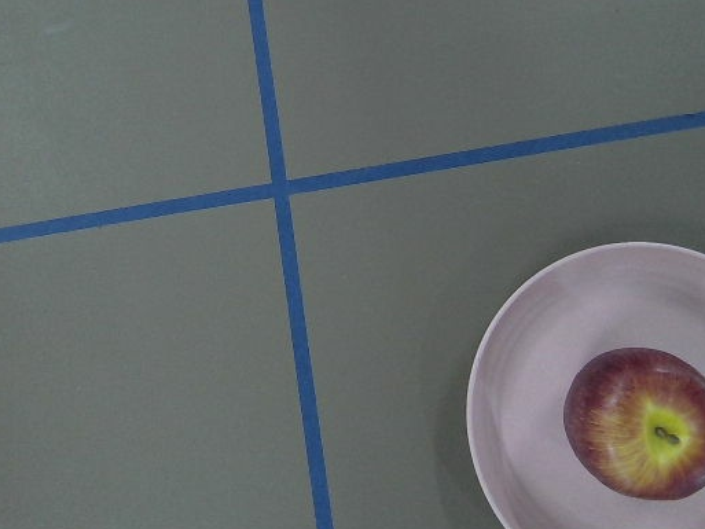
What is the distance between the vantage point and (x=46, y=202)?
437 millimetres

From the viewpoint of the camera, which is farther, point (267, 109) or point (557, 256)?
point (267, 109)

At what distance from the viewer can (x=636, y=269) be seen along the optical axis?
38.1cm

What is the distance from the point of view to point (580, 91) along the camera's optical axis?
1.349 ft

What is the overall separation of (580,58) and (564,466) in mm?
259

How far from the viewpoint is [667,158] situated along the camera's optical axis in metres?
0.401

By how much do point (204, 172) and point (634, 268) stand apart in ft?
0.920

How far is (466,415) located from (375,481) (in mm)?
69

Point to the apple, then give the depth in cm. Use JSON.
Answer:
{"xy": [647, 423], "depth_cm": 31.9}

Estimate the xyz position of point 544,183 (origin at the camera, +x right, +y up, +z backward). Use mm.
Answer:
(123, 52, -406)

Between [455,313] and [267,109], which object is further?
[267,109]

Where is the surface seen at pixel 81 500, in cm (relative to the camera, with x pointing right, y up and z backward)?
(-17.1, -14.9, -41.0)

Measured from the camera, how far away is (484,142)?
16.28 inches

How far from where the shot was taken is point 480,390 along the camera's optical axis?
0.378 metres

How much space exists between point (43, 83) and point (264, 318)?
0.760ft

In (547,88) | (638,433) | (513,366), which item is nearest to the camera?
(638,433)

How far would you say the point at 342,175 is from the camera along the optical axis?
1.378 feet

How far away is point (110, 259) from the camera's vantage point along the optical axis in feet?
1.402

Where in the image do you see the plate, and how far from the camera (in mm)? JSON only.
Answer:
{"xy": [539, 366], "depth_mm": 388}
